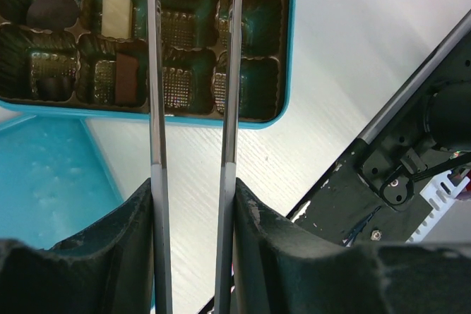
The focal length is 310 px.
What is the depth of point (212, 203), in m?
0.27
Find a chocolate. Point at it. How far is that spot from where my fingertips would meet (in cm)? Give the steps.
Where the fingertips would meet: pixel (194, 184), depth ≈ 14.9 cm
Chocolate: pixel (53, 12), depth ≈ 19.4 cm
Ahead = object depth - fingertip depth = 19.4 - 14.9 = 4.5 cm
Right of the fingertips ≈ -9.1 cm
Down from the fingertips ≈ -10.4 cm
Distance = √(ahead² + right² + down²) = √(4.5² + (-9.1)² + (-10.4)²) = 14.5 cm
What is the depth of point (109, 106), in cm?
18.9
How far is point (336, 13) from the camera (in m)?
0.27
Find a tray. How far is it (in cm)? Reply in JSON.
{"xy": [18, 183], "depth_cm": 23.1}
